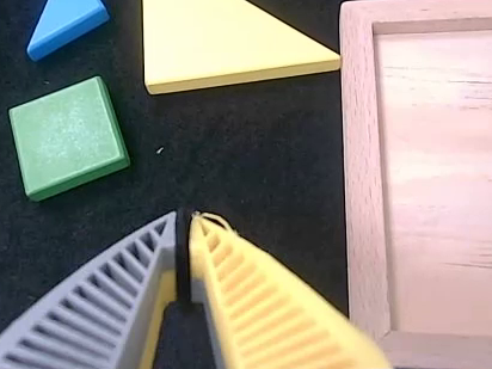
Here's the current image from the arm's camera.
In top-left-origin pixel coordinates, would checking whether the y of the green square exceeds the y of the large yellow triangle @ (205, 37) return true?
A. yes
B. no
=> A
With x increasing rightward in the image, would sorting the list [the large yellow triangle @ (205, 37), the small blue triangle @ (73, 11)] by ascending x leave it unchanged?
A. yes
B. no
=> B
Discarding the one that sits higher in the picture, which of the green square or the small blue triangle @ (73, 11) is kept?
A. the green square
B. the small blue triangle
=> A
Does a tool sliding straight from the small blue triangle @ (73, 11) to the large yellow triangle @ (205, 37) move toward the image's right edge?
A. yes
B. no
=> A
